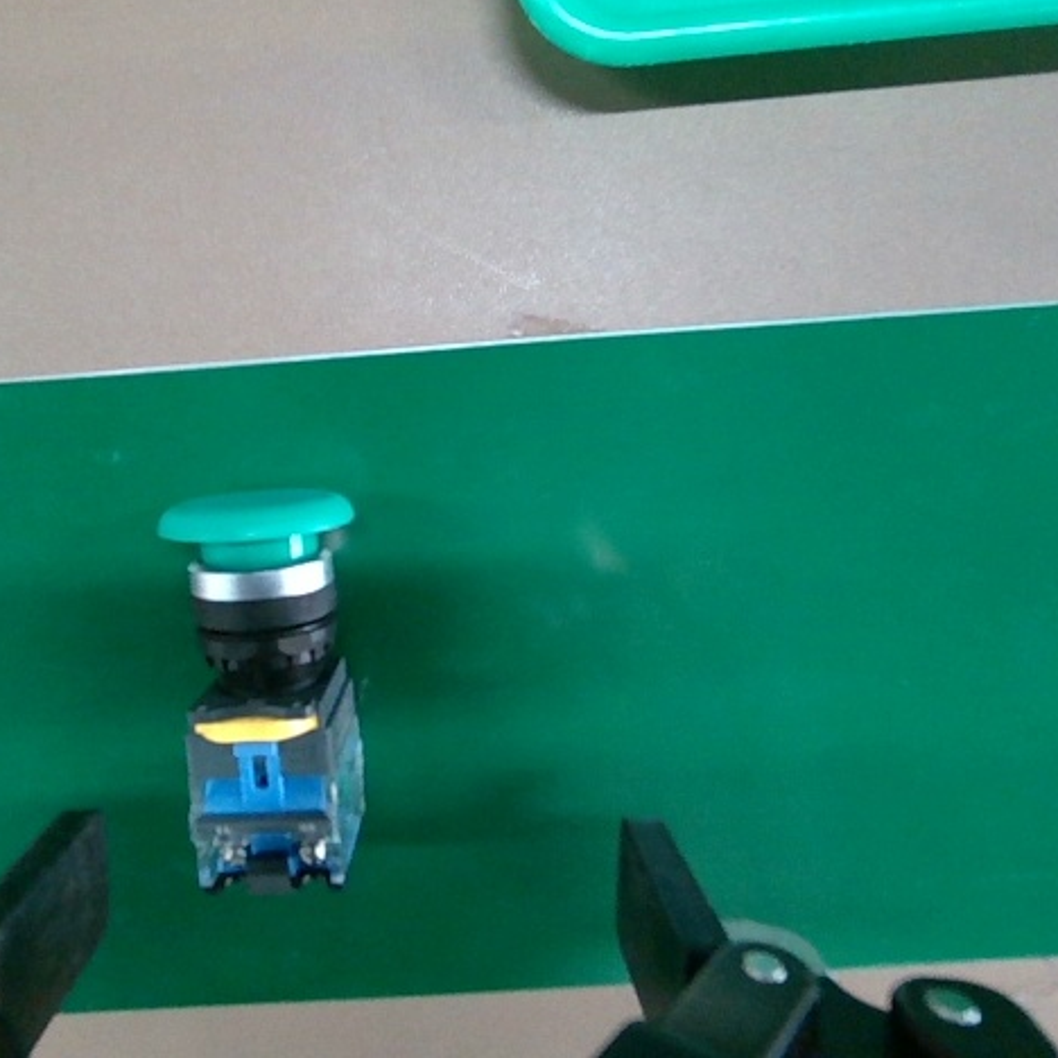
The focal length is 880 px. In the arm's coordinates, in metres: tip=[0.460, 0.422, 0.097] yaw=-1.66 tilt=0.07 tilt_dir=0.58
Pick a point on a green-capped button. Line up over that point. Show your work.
Green-capped button: pixel (270, 527)
Where the gripper would land: (386, 769)
Offset right in the image ≈ -0.020 m
Offset up in the image ≈ 0.058 m
Image right, in the arm's axes = (cos(yaw), sin(yaw)) = (cos(-1.66), sin(-1.66)) = (-0.089, -0.996)
Image up, in the arm's axes = (-sin(yaw), cos(yaw)) = (0.996, -0.089)
Move = offset right × image right + offset up × image up = -0.020 × (-0.089, -0.996) + 0.058 × (0.996, -0.089) = (0.060, 0.015) m
Target = tip + move = (0.460, 0.422) + (0.060, 0.015) = (0.520, 0.437) m
Distance to move = √(0.060² + 0.015²) = 0.062 m
Lined up before the move (within 0.02 m)? 0.062 ≥ 0.02, so no
